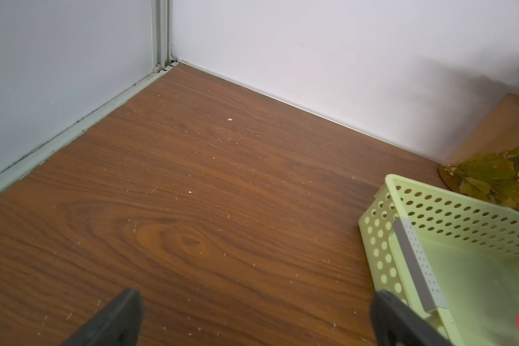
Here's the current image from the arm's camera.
**Determine the left-right offset of the light-green storage box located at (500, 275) from the fingertips. Tell me briefly.**
It's 36.3 cm to the right.

**What is the remaining forward travel for the fingers to reach the light-green storage box? Tell me briefly.**
17.1 cm along the approach axis.

